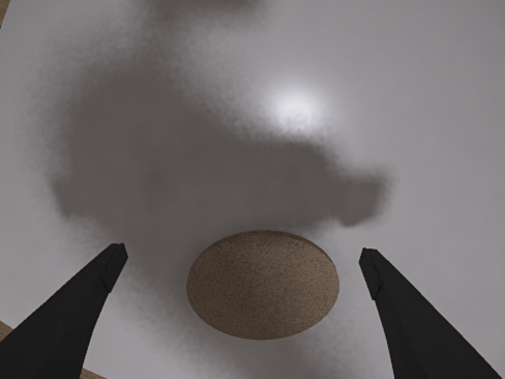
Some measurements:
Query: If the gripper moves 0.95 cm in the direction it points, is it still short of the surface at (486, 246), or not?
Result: yes
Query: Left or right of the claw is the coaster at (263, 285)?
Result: right
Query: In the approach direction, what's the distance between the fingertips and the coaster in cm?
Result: 1.7 cm
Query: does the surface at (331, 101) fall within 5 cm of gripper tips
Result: no
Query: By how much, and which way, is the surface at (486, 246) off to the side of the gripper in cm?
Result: right by 16.1 cm
